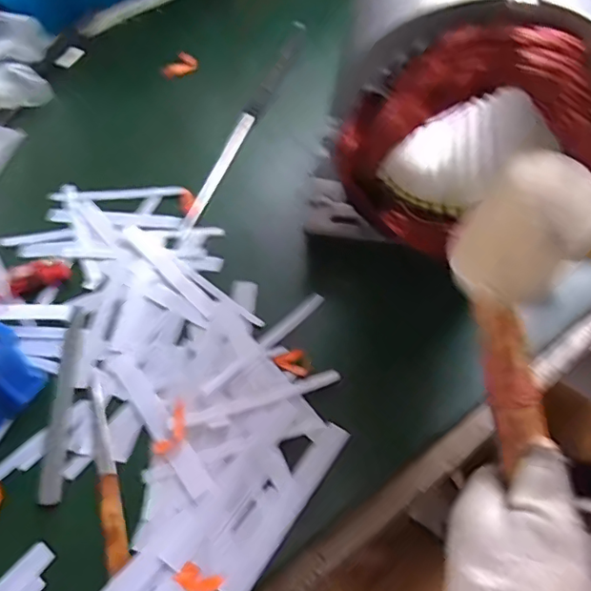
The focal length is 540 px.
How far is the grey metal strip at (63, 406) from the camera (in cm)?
34.5
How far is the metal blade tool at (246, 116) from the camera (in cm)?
49.7
